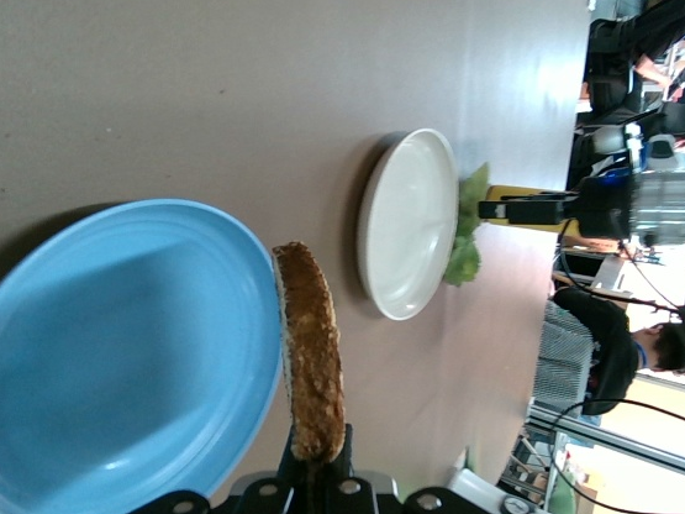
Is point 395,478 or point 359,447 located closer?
point 359,447

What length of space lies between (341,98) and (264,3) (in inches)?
4.18

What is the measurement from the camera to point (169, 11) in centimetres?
26.8

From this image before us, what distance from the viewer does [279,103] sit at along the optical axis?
0.349 m

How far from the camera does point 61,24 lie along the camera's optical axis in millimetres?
225

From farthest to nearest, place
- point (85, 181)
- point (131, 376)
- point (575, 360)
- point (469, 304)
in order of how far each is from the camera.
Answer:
point (575, 360) → point (469, 304) → point (131, 376) → point (85, 181)

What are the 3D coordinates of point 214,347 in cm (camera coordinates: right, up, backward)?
(-8.8, -6.3, -32.9)

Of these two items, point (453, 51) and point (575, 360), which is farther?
point (575, 360)

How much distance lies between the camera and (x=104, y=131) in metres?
0.249

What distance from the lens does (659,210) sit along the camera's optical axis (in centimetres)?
49.1

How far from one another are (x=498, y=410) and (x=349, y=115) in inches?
38.18

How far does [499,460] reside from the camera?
50.87 inches

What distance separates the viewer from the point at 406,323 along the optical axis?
1.991ft

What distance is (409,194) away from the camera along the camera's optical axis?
0.532m

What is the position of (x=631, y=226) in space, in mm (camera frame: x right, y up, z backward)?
(313, 33, -509)

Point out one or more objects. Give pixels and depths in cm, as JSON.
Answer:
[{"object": "plate", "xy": [100, 377], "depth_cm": 25.9}, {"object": "slice", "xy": [311, 351], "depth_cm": 12.7}]

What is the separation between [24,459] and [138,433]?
0.065 m

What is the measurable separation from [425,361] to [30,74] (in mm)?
583
